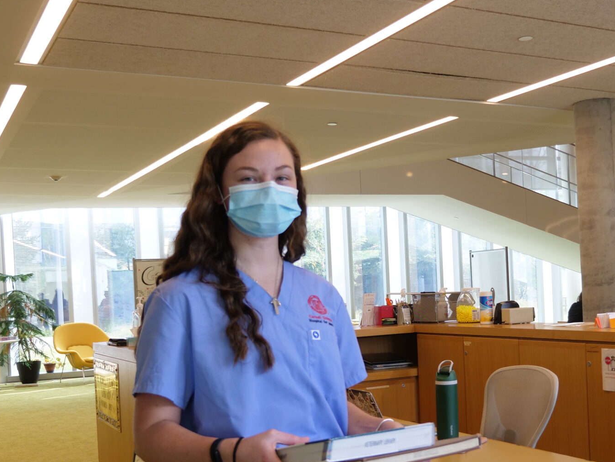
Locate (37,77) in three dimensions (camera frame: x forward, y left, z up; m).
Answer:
(5.94, 1.88, 1.06)

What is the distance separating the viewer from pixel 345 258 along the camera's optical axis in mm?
15063

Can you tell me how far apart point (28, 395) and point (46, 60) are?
289 inches

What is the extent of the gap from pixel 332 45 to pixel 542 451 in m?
3.61

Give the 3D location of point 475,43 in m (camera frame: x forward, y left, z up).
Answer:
(5.49, -1.15, 1.27)

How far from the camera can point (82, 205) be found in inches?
539

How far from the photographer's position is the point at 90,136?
26.3 feet

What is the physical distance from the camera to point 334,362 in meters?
1.49

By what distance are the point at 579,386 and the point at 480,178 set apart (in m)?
8.33

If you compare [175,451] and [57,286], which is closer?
[175,451]

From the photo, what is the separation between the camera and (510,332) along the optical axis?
5105 millimetres

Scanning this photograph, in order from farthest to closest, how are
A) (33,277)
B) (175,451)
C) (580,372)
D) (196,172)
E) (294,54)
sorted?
(33,277)
(294,54)
(580,372)
(196,172)
(175,451)

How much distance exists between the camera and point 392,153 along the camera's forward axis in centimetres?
1023

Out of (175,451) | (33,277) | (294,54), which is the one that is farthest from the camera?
(33,277)

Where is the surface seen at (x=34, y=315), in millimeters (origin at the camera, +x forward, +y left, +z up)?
(13634, 4508, -1435)

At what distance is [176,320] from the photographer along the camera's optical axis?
140 centimetres

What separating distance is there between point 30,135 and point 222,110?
198 cm

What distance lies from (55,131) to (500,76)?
4.10 metres

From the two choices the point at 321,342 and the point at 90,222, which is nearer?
the point at 321,342

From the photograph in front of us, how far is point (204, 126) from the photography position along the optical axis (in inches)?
307

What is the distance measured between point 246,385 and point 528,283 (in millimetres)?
15245

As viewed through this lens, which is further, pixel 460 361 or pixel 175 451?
pixel 460 361

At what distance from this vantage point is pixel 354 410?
63.2 inches
